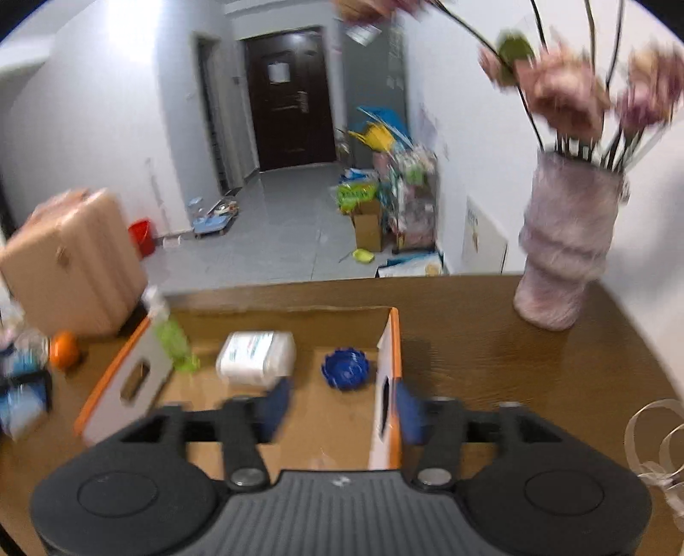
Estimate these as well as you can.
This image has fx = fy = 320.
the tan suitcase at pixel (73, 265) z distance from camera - 0.355m
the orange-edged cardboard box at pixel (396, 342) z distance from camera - 0.311m
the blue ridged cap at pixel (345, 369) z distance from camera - 0.354m
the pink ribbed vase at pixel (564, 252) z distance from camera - 0.315m
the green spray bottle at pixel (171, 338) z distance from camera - 0.358m
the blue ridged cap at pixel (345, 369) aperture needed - 0.054m
